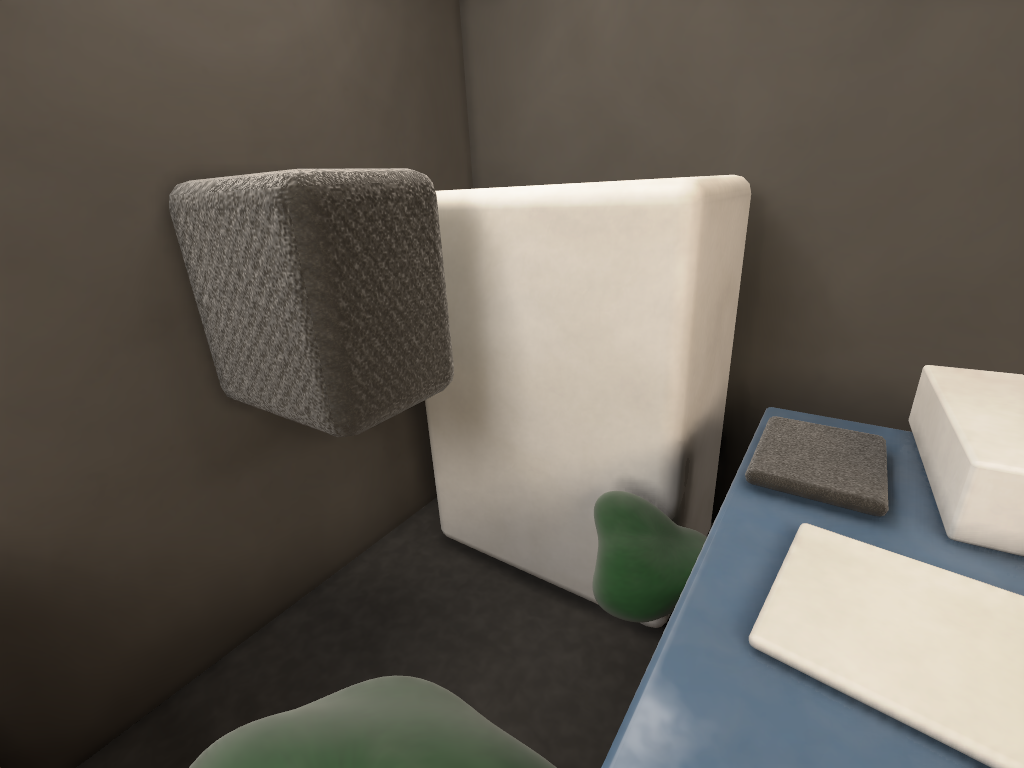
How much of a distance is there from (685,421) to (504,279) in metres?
0.57

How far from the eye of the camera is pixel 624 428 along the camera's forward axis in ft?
3.96

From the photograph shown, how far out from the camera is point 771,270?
1443 mm

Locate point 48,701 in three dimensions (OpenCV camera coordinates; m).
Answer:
(-1.015, 0.695, 1.075)

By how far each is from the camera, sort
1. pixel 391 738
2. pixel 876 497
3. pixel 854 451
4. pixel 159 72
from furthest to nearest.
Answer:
1. pixel 159 72
2. pixel 854 451
3. pixel 876 497
4. pixel 391 738

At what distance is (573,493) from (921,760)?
3.116 ft

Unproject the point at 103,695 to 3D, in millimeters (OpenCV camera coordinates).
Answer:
(-967, 738, 1162)

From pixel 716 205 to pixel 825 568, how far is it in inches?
29.09

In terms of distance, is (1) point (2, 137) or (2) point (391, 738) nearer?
(2) point (391, 738)

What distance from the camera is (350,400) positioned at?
102.3 cm

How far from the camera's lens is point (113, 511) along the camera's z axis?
111.5 cm

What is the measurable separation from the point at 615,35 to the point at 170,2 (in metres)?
1.14

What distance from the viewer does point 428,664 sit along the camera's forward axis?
4.406 ft

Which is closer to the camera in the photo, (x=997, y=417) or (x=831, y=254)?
(x=997, y=417)

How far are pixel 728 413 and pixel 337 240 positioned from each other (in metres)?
1.34

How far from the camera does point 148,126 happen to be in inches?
41.23

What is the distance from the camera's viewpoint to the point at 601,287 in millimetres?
1116

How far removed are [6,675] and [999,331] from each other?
7.751ft

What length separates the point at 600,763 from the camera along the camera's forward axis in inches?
43.02

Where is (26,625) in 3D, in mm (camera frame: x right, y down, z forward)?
(-1010, 503, 1022)

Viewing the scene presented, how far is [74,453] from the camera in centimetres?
103.9

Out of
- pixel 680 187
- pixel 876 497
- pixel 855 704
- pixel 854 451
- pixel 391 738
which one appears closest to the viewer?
pixel 855 704

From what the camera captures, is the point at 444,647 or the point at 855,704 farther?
the point at 444,647
